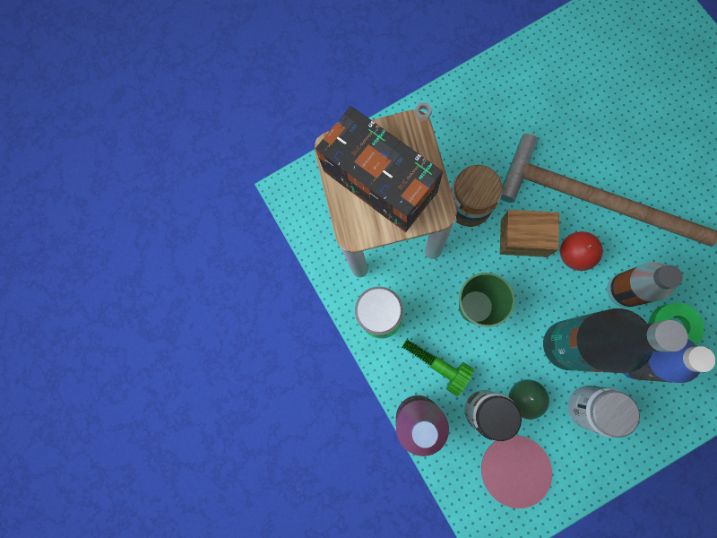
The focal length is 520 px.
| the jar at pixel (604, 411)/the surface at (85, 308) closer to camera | the jar at pixel (604, 411) |
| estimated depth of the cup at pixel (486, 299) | 32 inches |
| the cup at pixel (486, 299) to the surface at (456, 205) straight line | 6 inches |
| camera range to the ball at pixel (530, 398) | 29 inches |
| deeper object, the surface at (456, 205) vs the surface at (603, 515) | the surface at (603, 515) |
